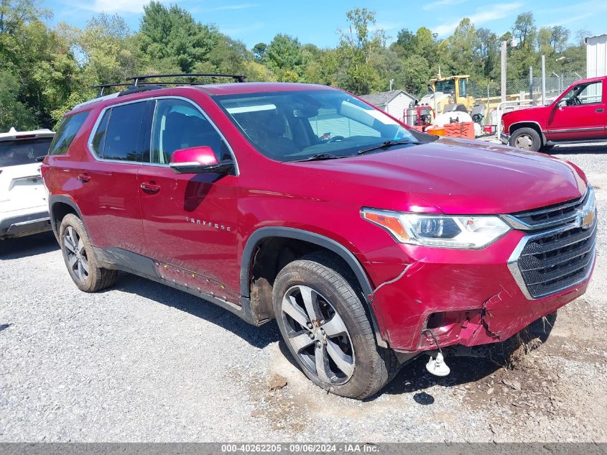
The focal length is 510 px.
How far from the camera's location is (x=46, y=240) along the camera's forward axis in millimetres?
8961

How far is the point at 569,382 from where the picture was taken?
119 inches

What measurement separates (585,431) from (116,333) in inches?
142

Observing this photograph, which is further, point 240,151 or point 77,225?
point 77,225

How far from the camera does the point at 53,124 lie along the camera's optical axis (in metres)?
29.8

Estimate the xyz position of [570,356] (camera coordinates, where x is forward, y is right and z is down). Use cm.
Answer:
(332, 174, 84)

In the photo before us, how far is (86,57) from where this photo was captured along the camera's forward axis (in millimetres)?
33438

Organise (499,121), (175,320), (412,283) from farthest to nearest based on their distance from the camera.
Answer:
(499,121), (175,320), (412,283)

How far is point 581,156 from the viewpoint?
12766mm

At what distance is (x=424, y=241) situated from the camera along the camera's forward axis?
249 cm

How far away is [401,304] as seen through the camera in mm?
2561

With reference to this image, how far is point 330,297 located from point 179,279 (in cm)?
162

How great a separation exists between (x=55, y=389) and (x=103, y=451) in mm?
970

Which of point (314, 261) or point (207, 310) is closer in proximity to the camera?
point (314, 261)

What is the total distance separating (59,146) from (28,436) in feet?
11.3

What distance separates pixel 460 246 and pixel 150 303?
3.56m

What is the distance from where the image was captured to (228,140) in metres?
3.47

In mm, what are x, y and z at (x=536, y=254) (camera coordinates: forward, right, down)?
(2604, 1195, 140)

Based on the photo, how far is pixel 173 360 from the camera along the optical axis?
3.88 metres

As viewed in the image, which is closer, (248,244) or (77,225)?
(248,244)

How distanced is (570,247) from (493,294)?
65 centimetres

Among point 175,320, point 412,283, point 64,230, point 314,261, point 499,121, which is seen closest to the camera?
point 412,283

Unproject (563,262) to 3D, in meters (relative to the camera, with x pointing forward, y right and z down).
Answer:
(2.78, 1.42, 0.19)
